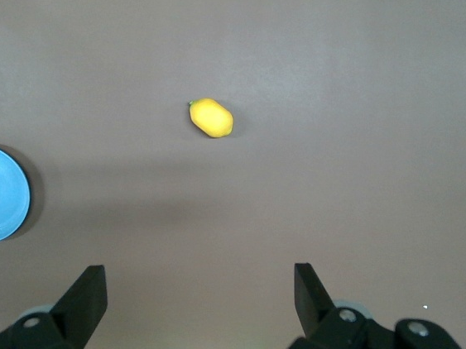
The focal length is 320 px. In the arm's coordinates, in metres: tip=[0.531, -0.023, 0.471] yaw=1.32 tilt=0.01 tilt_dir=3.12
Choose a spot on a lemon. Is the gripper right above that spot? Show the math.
Lemon: at (213, 119)
Where the gripper would land: (215, 156)
Offset right in the picture ~ 0.000 m
Offset up in the picture ~ 0.074 m
Picture right, in the arm's axes = (cos(yaw), sin(yaw)) = (cos(1.32), sin(1.32)) = (0.248, 0.969)
Picture up, in the arm's axes = (-sin(yaw), cos(yaw)) = (-0.969, 0.248)
Move = offset right * picture right + offset up * picture up = 0.000 * (0.248, 0.969) + 0.074 * (-0.969, 0.248) = (-0.072, 0.018) m
New position = tip + move = (0.531, -0.023) + (-0.072, 0.018) = (0.459, -0.005) m
Length of the move = sqrt((-0.072)**2 + 0.018**2) = 0.074 m
Lined up (within 0.02 m)? 0.074 >= 0.02, so no
